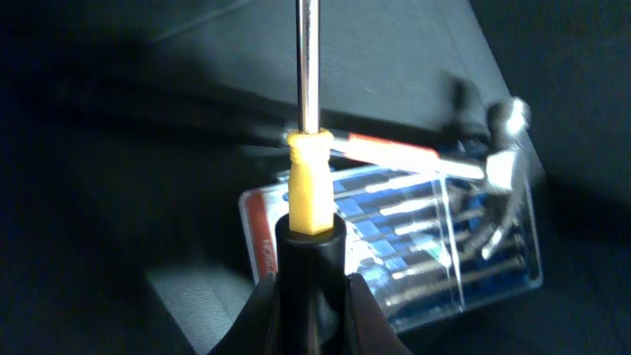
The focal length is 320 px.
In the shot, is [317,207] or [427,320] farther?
[427,320]

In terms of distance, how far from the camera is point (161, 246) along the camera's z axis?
4.86 inches

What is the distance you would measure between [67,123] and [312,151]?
101 millimetres

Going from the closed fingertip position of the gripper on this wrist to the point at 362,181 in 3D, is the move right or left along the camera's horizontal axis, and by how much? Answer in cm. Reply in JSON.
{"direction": "right", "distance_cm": 2.0}

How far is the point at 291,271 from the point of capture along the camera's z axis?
75 millimetres

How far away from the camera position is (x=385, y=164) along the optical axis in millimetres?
132

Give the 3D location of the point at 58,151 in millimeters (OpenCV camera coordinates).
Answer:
(-94, -10, 115)

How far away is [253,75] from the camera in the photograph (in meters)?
0.133

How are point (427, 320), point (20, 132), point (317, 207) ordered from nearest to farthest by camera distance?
point (317, 207), point (20, 132), point (427, 320)

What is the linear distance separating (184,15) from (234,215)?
0.269 feet

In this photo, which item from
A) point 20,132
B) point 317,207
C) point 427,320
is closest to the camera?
point 317,207

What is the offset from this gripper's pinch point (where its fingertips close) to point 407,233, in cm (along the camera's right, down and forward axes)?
(4.0, -1.0, 4.5)

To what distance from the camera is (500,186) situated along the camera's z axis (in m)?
0.138

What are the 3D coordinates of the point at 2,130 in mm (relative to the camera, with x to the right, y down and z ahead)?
(-109, -16, 109)

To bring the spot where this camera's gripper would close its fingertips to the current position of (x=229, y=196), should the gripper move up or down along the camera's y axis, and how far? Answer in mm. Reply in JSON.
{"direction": "up", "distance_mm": 26}

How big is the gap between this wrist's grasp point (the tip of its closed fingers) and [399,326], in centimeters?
6.4

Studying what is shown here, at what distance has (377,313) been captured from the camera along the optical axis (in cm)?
6.9

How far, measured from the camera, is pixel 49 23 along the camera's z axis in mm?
114

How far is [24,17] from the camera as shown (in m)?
0.112

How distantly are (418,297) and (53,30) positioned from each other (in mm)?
177

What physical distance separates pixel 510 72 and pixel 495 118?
30mm

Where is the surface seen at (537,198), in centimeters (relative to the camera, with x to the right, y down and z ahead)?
(11.1, 1.0, 16.1)

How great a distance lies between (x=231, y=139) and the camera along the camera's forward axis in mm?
130

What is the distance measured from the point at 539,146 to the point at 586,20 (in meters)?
0.059

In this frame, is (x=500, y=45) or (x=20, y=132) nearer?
(x=20, y=132)

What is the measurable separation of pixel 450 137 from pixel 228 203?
0.351 ft

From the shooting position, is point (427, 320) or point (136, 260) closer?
point (136, 260)
